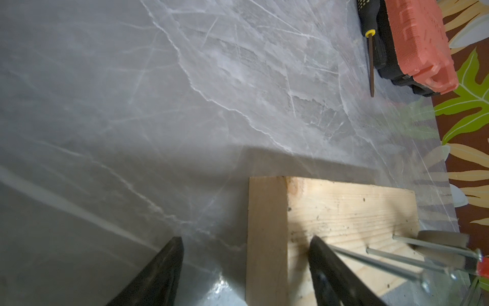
| TCP lateral offset to the orange tool case @ column 418, row 66 | right: 10.6 in |
| the orange tool case @ column 418, row 66 along-axis offset from the fingertips | 8.9 in |
| lateral move to align with the pale wooden block @ column 355, row 215 | right: 3.3 in |
| the pale wooden block @ column 355, row 215 forward distance from tips along the approach axis | 1.2 in |
